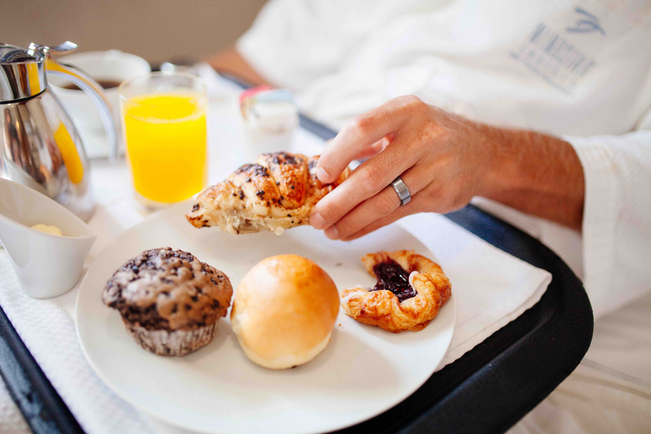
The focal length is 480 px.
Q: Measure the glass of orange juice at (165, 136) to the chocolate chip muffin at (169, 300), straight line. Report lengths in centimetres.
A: Estimated: 15.6 centimetres.
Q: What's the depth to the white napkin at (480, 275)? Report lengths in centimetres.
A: Close to 33.3 centimetres.
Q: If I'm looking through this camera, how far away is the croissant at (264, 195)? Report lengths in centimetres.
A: The croissant at (264, 195) sits about 31.0 centimetres away.
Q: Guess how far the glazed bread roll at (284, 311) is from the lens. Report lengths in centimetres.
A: About 24.7 centimetres.
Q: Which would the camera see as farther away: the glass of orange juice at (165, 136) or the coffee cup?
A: The coffee cup.
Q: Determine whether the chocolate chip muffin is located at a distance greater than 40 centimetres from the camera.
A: no
